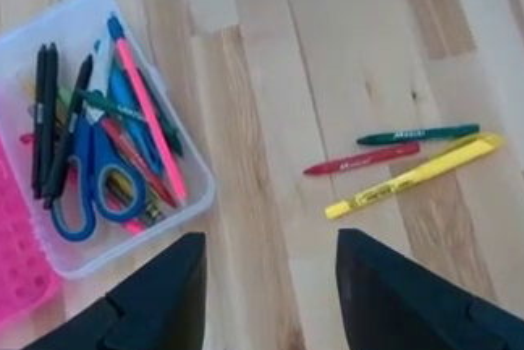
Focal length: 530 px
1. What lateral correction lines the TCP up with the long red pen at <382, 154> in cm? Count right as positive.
10.6
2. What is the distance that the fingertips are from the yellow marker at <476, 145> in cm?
32.2
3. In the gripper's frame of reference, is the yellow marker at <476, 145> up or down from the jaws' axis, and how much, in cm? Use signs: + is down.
6.0
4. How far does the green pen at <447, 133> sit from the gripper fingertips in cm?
32.2
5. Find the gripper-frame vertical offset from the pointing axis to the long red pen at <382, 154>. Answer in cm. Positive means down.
7.1
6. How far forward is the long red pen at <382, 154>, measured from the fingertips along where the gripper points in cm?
27.8
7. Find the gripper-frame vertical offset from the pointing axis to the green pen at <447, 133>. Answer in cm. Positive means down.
5.5
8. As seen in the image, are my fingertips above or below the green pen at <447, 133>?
below
